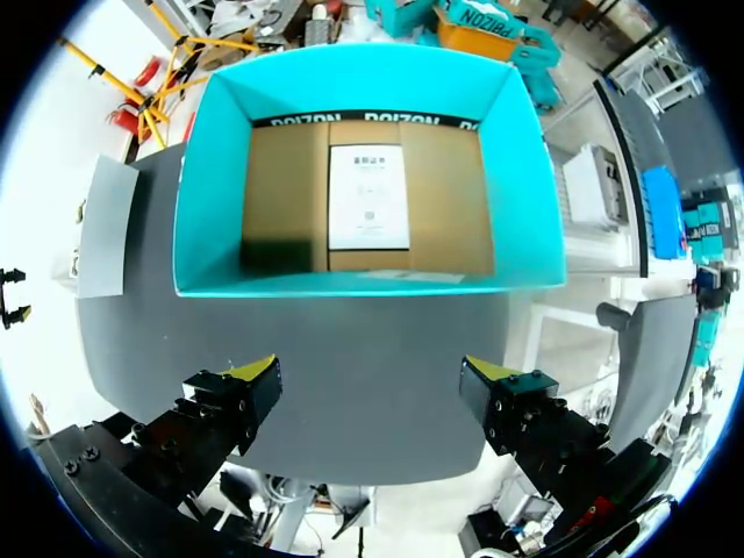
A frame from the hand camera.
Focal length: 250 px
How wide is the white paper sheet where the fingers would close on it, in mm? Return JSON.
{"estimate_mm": 112}

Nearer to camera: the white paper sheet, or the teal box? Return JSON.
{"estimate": "teal box"}

